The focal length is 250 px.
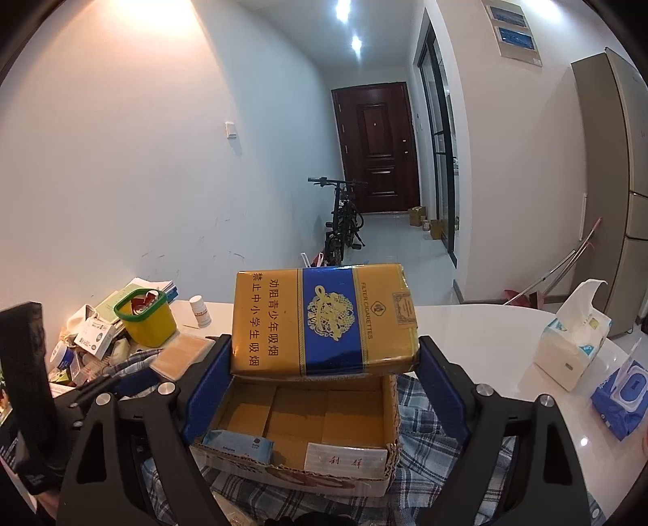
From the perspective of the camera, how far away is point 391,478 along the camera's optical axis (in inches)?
4.56

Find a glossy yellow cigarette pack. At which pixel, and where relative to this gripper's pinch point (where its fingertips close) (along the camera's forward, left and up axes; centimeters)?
[324,320], offset (-2.2, 0.0, 1.5)

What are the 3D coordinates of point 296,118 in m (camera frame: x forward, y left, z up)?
(1.993, 0.243, 1.408)

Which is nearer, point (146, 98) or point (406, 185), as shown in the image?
point (146, 98)

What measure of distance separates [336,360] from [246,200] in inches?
54.06

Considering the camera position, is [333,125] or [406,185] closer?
[333,125]

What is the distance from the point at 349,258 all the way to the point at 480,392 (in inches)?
99.05

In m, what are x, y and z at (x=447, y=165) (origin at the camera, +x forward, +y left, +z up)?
(2.024, -1.193, 1.008)

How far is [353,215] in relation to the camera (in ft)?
8.27

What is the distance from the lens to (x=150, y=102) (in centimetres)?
61.1

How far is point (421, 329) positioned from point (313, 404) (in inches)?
8.53

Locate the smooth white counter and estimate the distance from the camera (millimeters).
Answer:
(486,336), 329 millimeters

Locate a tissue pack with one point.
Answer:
[575,344]

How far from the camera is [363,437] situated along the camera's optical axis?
0.711ft

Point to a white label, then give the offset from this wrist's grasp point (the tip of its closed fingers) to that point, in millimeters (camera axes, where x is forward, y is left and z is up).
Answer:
[346, 459], offset (1, -15, -90)

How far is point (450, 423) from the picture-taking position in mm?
64

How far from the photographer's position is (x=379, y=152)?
354.8 cm

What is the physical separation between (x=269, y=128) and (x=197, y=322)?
1541 millimetres

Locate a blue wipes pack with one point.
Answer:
[624,395]

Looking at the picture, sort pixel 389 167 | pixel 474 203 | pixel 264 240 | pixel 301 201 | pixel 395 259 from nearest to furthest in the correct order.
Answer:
pixel 474 203 < pixel 264 240 < pixel 301 201 < pixel 395 259 < pixel 389 167

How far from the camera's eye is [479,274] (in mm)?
1359

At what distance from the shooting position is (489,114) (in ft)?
3.05
